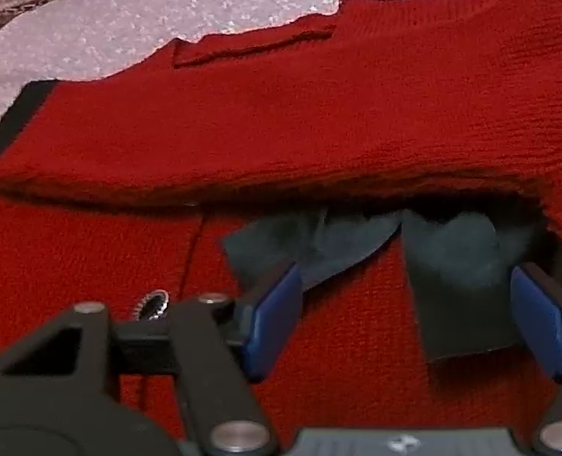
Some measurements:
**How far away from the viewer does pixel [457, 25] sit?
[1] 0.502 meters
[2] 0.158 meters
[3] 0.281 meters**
3

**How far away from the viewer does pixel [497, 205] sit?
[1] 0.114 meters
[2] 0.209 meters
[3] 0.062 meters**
2

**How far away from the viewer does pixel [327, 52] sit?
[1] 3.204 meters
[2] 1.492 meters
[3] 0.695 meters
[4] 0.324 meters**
4

